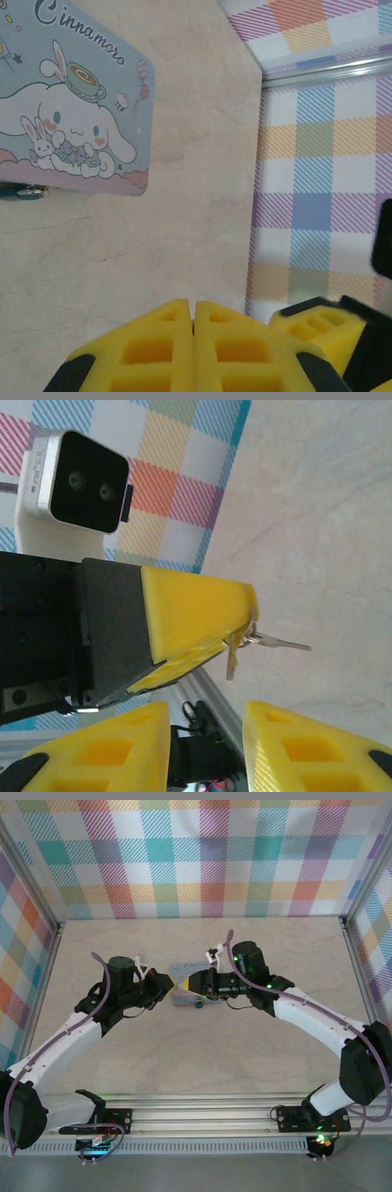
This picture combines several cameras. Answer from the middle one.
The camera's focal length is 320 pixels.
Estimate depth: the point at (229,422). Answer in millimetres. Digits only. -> 633
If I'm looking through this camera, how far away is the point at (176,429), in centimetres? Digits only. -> 60.0
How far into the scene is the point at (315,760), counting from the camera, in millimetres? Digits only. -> 72
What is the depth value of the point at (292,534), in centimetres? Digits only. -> 42.2
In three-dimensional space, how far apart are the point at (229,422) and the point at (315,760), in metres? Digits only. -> 0.680
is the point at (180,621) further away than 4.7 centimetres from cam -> yes
